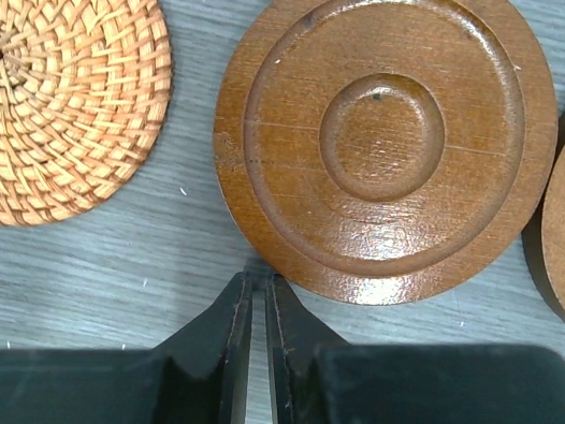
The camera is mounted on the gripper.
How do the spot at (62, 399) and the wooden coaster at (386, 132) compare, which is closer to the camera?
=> spot at (62, 399)
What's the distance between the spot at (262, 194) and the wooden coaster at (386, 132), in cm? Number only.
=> 4.4
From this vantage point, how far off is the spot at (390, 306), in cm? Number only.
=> 15.5
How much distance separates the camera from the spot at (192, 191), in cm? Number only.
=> 14.6
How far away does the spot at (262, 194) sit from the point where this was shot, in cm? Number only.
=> 13.8
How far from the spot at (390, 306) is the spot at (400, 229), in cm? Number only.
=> 3.2
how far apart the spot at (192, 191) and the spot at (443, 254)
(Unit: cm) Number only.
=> 8.7
